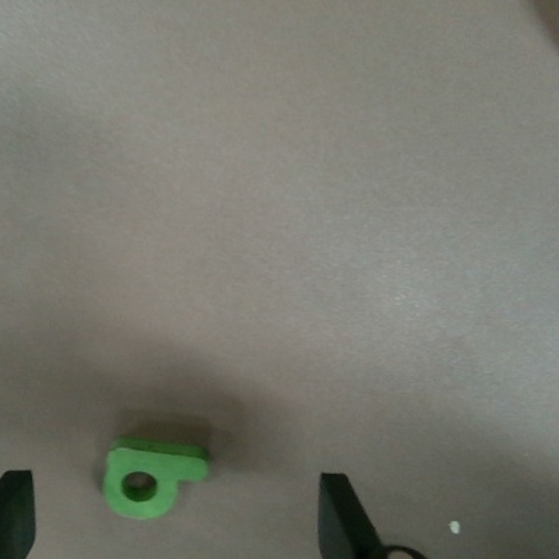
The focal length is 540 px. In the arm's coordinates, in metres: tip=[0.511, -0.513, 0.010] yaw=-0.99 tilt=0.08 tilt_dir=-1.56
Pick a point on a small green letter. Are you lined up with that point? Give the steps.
Small green letter: at (150, 473)
Going straight down, the gripper lands at: (175, 499)
Gap right in the image: about -0.008 m
Gap up in the image: about 0.009 m
Image right, in the arm's axes = (cos(yaw), sin(yaw)) = (cos(-0.99), sin(-0.99)) = (0.549, -0.836)
Image up, in the arm's axes = (-sin(yaw), cos(yaw)) = (0.836, 0.549)
Move = gap right * image right + gap up * image up = -0.008 * (0.549, -0.836) + 0.009 * (0.836, 0.549) = (0.003, 0.012) m
Goal = tip + move = (0.511, -0.513) + (0.003, 0.012) = (0.514, -0.501) m
Distance to move = sqrt(0.003^2 + 0.012^2) = 0.012 m
Lined up (within 0.02 m)? 0.012 < 0.02, so yes
